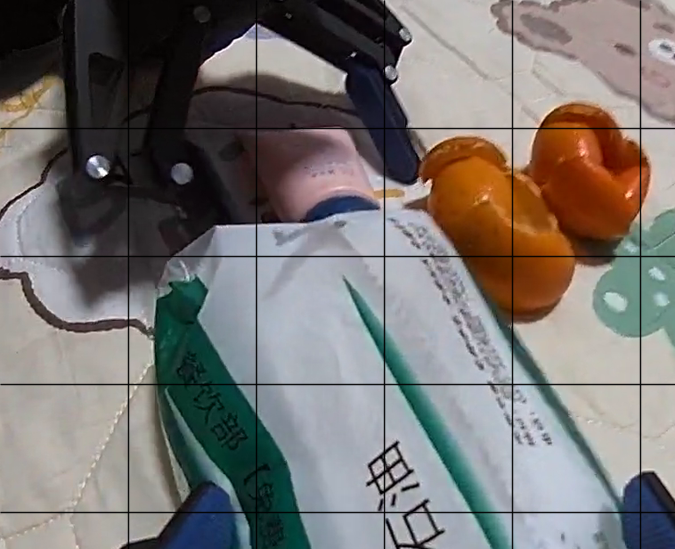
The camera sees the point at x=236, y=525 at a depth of 10 cm.
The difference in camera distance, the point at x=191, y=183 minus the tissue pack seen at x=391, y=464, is 8 cm.
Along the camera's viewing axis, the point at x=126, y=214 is 21 cm out.
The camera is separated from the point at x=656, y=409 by 16 cm.
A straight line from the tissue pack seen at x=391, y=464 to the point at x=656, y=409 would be 12 cm long.
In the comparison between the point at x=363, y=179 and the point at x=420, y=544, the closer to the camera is the point at x=420, y=544.
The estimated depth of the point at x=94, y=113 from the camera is 15 cm.
